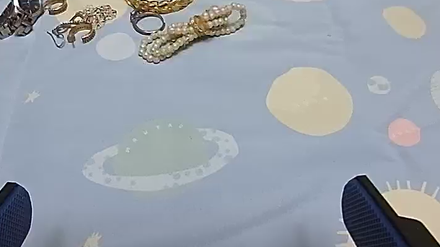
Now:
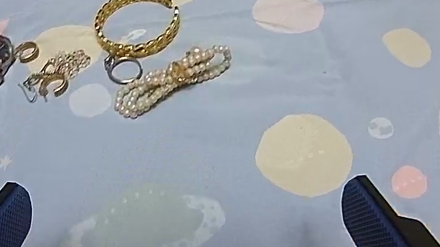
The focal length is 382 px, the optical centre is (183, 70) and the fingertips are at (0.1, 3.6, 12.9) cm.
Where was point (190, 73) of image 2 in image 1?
[210, 26]
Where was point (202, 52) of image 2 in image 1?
[221, 8]
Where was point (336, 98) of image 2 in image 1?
[339, 57]
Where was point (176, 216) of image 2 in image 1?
[193, 147]
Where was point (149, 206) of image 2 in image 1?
[168, 137]
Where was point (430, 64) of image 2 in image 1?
[425, 38]
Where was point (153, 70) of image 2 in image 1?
[175, 22]
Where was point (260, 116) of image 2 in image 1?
[271, 66]
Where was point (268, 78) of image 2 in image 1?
[278, 37]
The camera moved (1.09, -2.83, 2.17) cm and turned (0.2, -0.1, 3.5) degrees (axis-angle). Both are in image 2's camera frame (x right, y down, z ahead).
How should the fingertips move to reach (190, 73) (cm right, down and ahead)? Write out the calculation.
Match in image 1: (210, 26)
Lens distortion: small
Without the rotation = (210, 26) rotated by (-0.2, 0.1, -3.5) degrees = (208, 26)
Shift in y = 26 - 73 = -47 px
Pixels from centre = 26 - 70 = -44 px
Depth = (focal length * move down - pixels from centre * move ahead) / shift = (382 * (-2.83) - (-44) * 2.17) / (-47) = (-1081.06 - (-95.48)) / (-47) = -985.58 / (-47) = 21.0 cm
Right of the camera = (x - centre x) * depth / focal length = (190 - 183) * 21.0 / 382 = 0.4 cm
Down from the camera = (y - centre y) * depth / focal length = (73 - 70) * 21.0 / 382 = 0.2 cm
From the fingertips = (right, down, depth) - fingertips = (0.4, 0.2, 21.0) - (0.1, 3.6, 12.9) = (0.3, -3.4, 8.1) cm
Would the fingertips close on that exact spot? no
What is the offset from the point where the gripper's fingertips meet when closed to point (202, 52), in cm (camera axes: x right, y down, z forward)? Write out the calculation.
Match in image 1: (221, 8)
Lens distortion: small
Without the rotation = (221, 8) rotated by (-0.2, 0.1, -3.5) degrees = (218, 7)
Shift in y = 7 - 52 = -45 px
Pixels from centre = 7 - 70 = -63 px
Depth = (focal length * move down - pixels from centre * move ahead) / shift = (382 * (-2.83) - (-63) * 2.17) / (-45) = (-1081.06 - (-136.71)) / (-45) = -944.35 / (-45) = 21.0 cm
Right of the camera = (x - centre x) * depth / focal length = (202 - 183) * 21.0 / 382 = 1.0 cm
Down from the camera = (y - centre y) * depth / focal length = (52 - 70) * 21.0 / 382 = -1.0 cm
From the fingertips = (right, down, depth) - fingertips = (1.0, -1.0, 21.0) - (0.1, 3.6, 12.9) = (0.9, -4.6, 8.1) cm
Would the fingertips close on that exact spot? no
